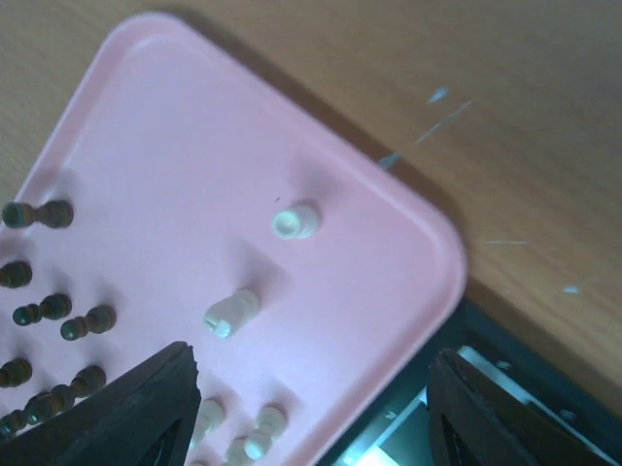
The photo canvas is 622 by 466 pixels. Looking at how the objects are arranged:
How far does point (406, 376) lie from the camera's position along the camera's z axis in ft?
0.565

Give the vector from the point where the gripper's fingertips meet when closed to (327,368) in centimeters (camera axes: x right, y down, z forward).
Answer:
(0.7, 3.6, 9.9)

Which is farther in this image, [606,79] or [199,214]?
[199,214]

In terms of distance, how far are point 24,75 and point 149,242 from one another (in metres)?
0.131

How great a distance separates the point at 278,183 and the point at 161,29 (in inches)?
4.01

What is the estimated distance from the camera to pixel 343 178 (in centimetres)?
18.6

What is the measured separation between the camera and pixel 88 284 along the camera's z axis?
0.224 m

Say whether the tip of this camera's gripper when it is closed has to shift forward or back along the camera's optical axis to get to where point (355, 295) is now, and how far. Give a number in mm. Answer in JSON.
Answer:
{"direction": "forward", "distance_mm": 93}

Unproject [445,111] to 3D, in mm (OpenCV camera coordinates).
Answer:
(62, -56, 176)

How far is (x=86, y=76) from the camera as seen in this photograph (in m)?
0.202

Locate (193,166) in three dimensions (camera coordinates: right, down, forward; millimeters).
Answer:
(-63, -35, 204)

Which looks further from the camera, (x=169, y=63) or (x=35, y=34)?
(x=35, y=34)

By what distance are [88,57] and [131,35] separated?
3.7 cm

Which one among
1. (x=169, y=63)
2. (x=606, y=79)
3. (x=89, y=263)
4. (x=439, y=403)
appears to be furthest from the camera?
(x=89, y=263)

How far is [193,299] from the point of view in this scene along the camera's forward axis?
0.209 m

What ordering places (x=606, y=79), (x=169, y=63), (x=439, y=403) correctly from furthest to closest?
1. (x=169, y=63)
2. (x=606, y=79)
3. (x=439, y=403)

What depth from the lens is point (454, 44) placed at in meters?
0.173

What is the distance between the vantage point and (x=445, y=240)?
0.172m

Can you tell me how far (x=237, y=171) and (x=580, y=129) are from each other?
0.160 m

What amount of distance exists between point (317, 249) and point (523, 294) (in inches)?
3.85

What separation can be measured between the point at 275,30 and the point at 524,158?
13.5 centimetres

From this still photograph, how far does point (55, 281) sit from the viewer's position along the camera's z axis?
0.751 feet

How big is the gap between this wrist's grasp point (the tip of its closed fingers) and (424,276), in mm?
100

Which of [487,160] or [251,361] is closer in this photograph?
[487,160]

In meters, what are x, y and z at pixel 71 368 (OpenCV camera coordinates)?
(-0.147, 0.083, 0.231)

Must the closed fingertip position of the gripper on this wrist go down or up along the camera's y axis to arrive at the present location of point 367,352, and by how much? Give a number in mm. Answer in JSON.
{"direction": "down", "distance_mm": 26}

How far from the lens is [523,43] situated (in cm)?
16.6
